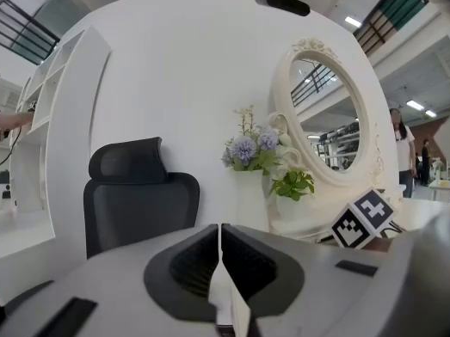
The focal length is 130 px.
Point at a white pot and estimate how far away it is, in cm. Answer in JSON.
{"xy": [251, 212], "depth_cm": 30.9}
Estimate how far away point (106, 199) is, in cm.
42.6
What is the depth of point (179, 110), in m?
0.510
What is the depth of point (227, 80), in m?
0.483
